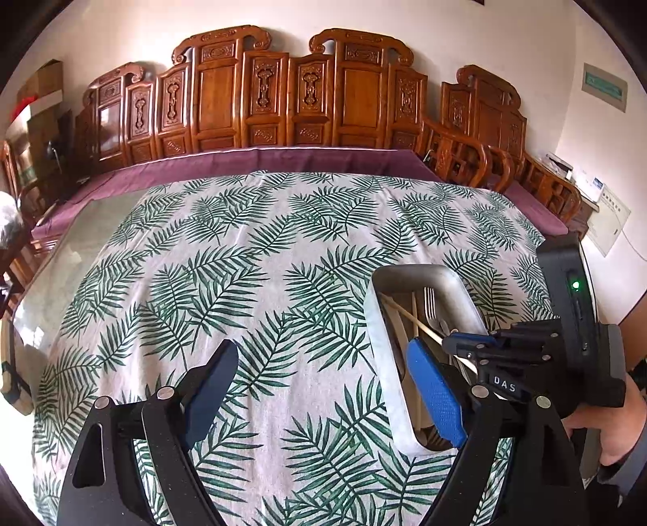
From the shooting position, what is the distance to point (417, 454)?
17.0cm

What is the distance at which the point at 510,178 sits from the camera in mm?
669

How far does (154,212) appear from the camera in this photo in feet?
1.44

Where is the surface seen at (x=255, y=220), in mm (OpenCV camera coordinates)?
(-119, -97, 420)

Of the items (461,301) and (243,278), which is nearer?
(461,301)

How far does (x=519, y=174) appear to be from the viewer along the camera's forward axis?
1149 mm

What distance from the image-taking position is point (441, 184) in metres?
0.61

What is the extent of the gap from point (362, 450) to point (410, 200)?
1.624ft

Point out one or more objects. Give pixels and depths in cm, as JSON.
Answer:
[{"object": "leaf-print tablecloth", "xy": [243, 263], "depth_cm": 34.6}]

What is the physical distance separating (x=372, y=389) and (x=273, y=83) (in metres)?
1.25

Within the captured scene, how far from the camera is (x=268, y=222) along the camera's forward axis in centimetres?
42.0

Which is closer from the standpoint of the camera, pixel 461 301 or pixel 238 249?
pixel 461 301

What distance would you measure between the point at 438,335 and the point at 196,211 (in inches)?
18.47

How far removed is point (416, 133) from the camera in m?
1.07

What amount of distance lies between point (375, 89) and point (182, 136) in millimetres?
979

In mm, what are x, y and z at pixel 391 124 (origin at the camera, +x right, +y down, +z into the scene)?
(338, -751, 1042)

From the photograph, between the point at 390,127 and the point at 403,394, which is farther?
the point at 390,127

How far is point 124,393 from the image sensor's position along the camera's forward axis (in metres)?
0.19
